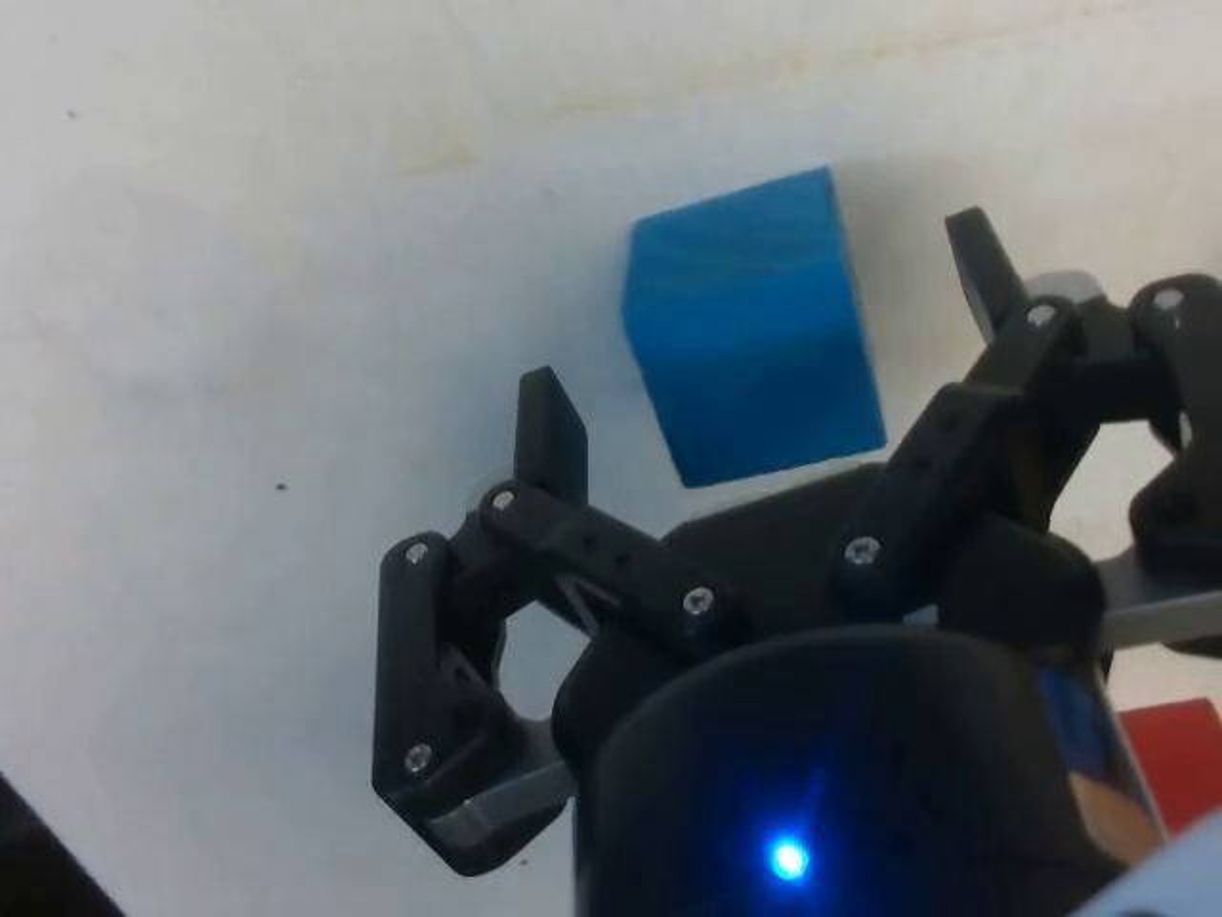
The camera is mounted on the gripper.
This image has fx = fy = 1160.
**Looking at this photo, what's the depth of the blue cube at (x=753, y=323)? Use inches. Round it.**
It's about 10in away.

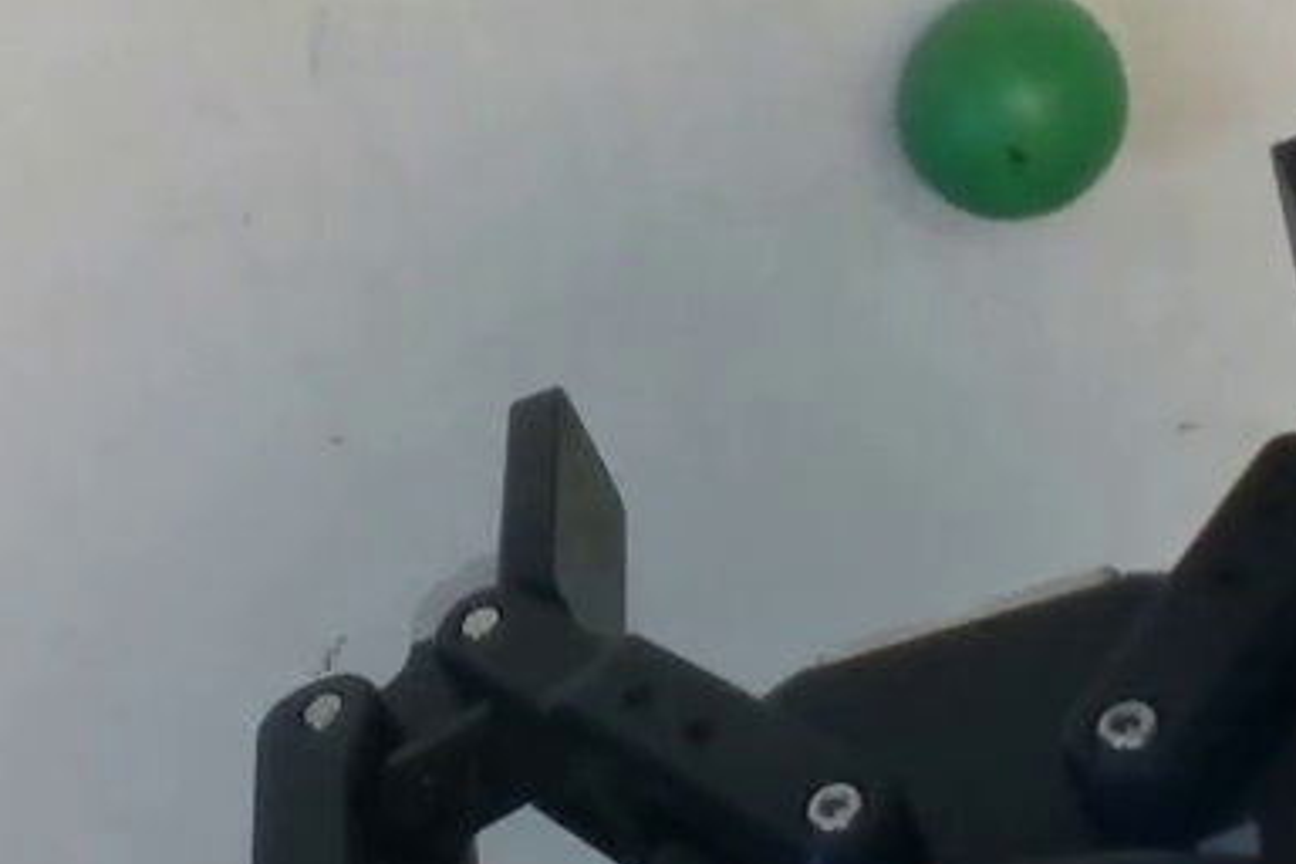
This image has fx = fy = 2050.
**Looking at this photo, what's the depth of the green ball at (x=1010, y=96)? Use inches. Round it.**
It's about 15in away.

